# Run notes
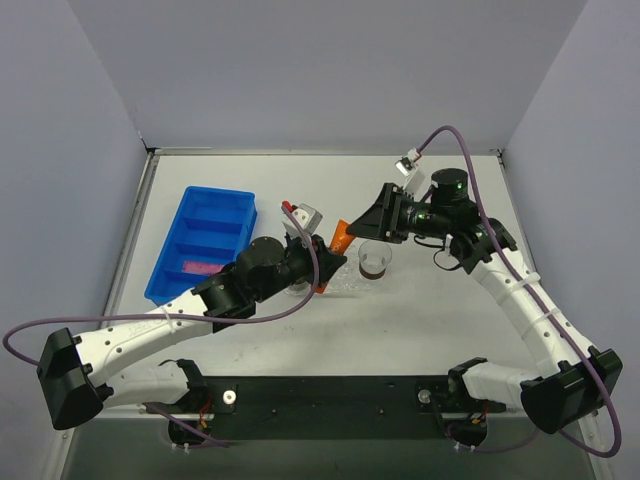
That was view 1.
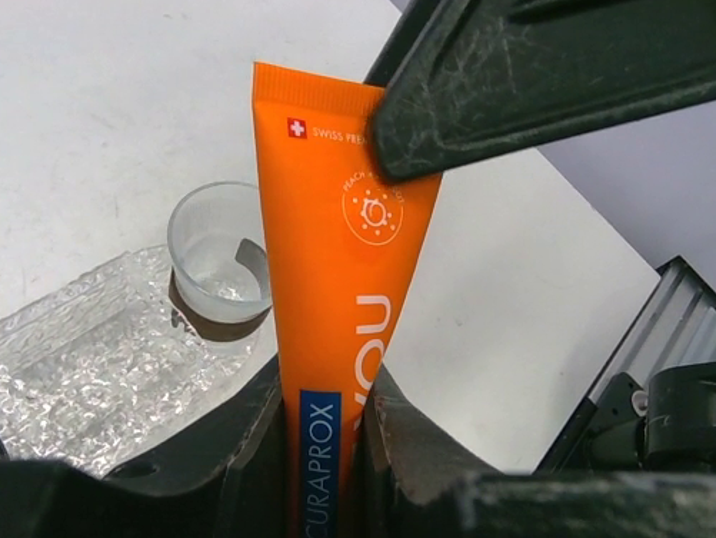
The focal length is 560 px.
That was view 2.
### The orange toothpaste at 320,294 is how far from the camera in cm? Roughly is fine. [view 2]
10

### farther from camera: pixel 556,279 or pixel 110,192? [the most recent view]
pixel 556,279

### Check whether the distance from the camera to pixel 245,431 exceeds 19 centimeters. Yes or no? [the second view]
no

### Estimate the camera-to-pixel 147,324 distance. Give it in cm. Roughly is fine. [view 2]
39

